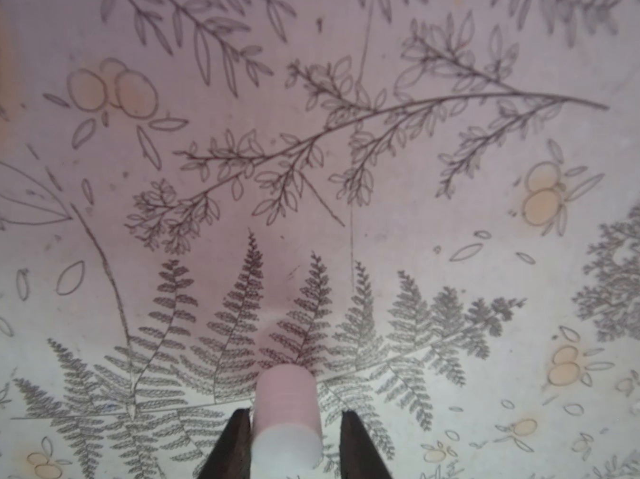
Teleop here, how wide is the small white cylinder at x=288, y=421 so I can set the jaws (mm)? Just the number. 18
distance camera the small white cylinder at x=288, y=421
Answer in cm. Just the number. 8.2
